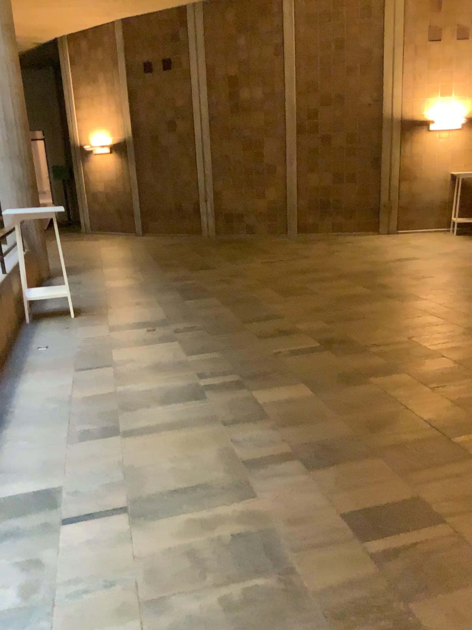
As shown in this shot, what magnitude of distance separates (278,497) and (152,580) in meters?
0.71

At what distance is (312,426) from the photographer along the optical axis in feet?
10.2

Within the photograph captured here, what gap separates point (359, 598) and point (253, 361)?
2.40m

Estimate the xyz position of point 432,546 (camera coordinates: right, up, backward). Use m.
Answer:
(0.80, -0.96, -2.10)

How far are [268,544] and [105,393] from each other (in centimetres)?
191

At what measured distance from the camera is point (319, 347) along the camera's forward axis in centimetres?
441

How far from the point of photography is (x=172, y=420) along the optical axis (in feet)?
10.7

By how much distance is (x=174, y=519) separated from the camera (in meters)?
2.33

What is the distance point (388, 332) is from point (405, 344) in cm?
32

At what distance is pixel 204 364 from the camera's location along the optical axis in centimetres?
418

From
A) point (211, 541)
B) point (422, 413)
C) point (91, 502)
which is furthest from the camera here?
point (422, 413)

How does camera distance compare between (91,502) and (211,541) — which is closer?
(211,541)

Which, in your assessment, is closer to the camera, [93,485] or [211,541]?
[211,541]

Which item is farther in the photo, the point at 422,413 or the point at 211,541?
the point at 422,413

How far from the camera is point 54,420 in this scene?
11.0 ft

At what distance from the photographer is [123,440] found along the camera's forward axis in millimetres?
3051

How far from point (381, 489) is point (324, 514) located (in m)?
0.34

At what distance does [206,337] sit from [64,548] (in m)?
2.75

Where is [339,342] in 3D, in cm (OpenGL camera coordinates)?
(90, -29, -450)

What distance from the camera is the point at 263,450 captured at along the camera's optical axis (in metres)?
2.87

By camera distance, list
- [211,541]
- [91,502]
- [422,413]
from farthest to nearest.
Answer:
[422,413], [91,502], [211,541]

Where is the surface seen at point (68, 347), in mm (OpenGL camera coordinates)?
(-1502, -352, -4715)

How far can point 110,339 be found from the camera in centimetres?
486
